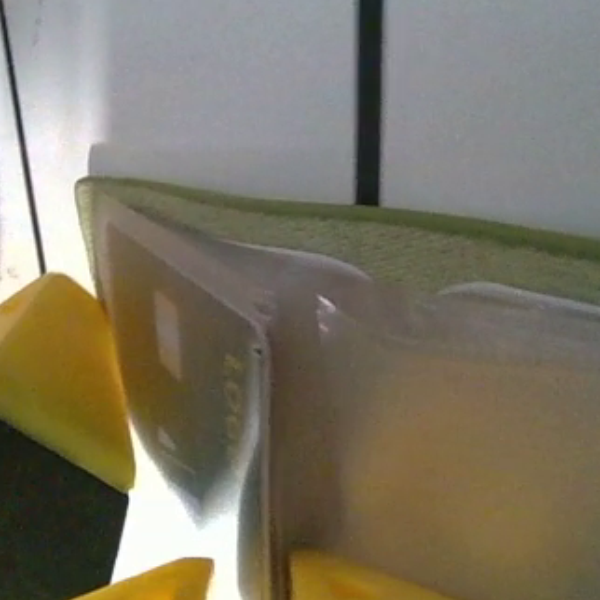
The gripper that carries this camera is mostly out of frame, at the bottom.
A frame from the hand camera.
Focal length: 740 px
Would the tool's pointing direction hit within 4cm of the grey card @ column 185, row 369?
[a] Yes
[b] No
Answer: a
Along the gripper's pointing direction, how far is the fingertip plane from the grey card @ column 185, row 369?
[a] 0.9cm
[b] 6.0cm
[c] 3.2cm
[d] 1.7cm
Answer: c
